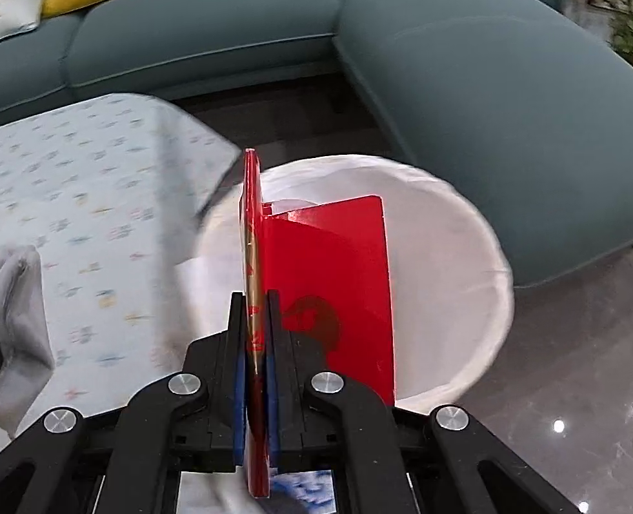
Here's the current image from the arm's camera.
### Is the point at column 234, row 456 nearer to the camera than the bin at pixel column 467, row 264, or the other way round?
It looks like the point at column 234, row 456 is nearer.

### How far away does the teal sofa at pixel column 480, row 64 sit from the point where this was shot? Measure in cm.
About 60.0 centimetres from the camera.

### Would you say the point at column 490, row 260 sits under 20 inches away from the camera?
yes

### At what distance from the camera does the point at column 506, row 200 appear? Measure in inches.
It's 18.6 inches away.

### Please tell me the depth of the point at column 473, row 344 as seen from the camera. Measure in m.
Maybe 0.281 metres.

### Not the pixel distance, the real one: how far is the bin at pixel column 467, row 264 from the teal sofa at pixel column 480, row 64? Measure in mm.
They're about 450 millimetres apart.

